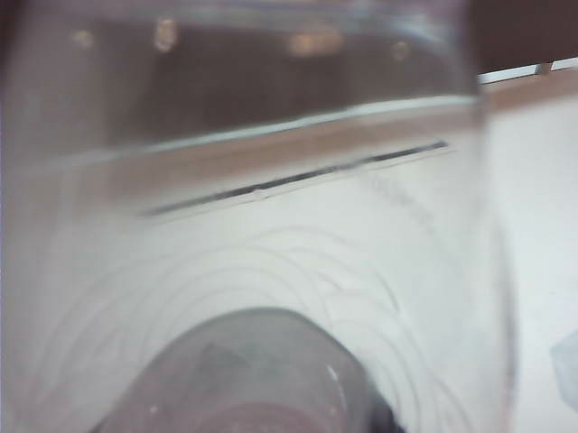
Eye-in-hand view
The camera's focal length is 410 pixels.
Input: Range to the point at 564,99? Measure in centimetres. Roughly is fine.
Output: 61 centimetres
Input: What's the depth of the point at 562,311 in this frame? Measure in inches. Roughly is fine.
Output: 11 inches
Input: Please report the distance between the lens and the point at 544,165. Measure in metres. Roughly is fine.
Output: 0.44 metres
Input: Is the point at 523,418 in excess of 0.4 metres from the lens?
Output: No
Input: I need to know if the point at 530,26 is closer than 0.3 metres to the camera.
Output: No
